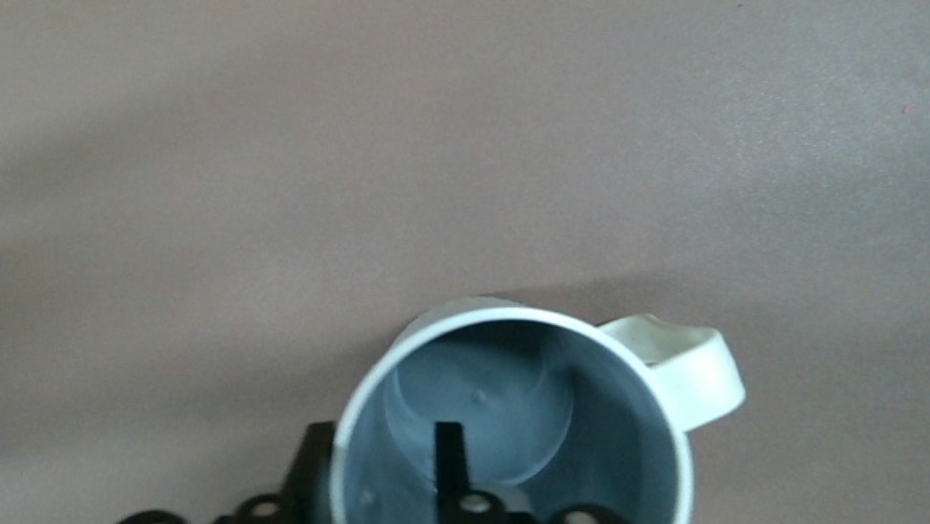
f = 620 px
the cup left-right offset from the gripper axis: right: 6.4 cm
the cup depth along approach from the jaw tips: 5.1 cm
